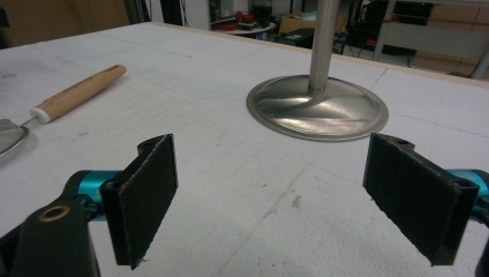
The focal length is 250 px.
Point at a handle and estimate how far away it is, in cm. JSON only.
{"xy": [67, 100], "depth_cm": 26.0}
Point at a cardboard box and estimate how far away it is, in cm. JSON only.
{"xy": [45, 20], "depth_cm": 147.3}
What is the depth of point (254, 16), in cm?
299.9
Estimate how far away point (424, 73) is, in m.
0.350
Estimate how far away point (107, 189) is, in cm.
6.1
